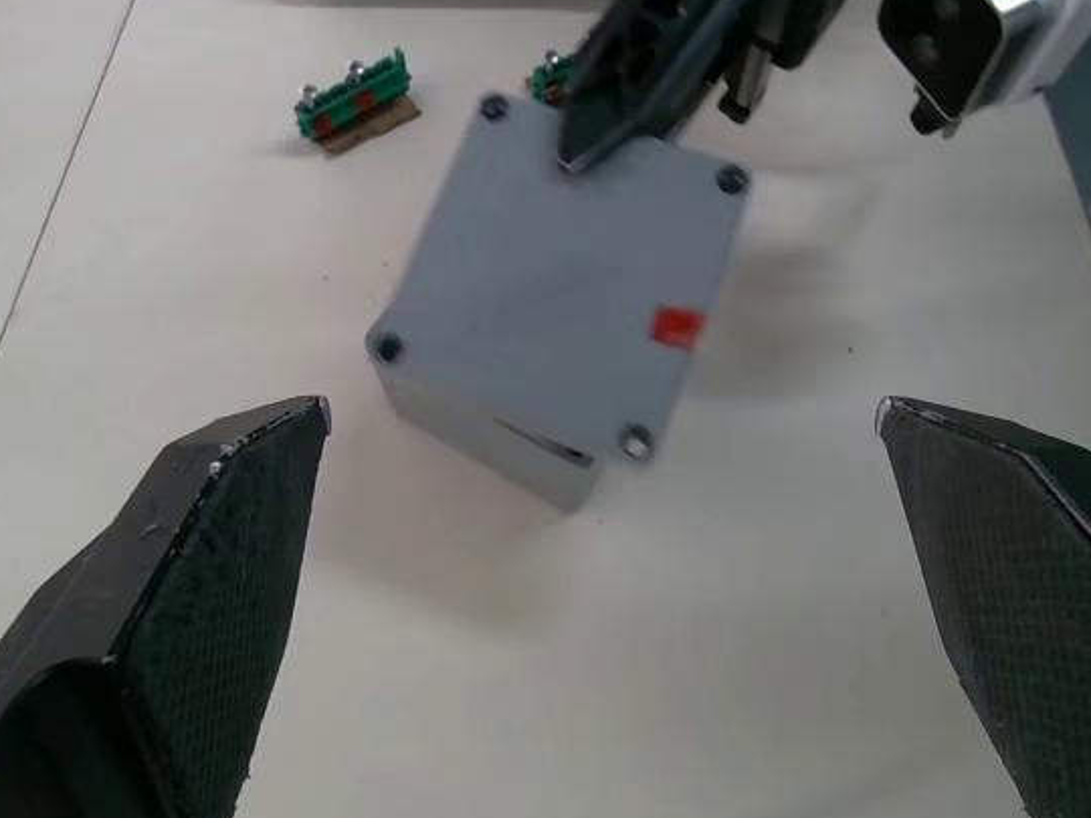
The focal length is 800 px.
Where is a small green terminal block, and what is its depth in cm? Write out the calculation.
Location: (358, 99)
Endpoints: (298, 124), (407, 67)
Size in pixels = sqrt((407 - 298)^2 + (124 - 67)^2) = 123 px
Real size ≈ 4.9 cm
Distance from the camera = focal length * real size / size in pixels = 800 * 4.9 / 123 = 31.9 cm
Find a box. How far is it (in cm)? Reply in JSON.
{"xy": [487, 451], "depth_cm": 23.4}
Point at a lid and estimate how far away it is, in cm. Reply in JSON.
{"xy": [546, 265], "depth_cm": 18.8}
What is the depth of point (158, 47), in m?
0.339
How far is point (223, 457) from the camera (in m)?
0.074
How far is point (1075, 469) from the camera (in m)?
0.071
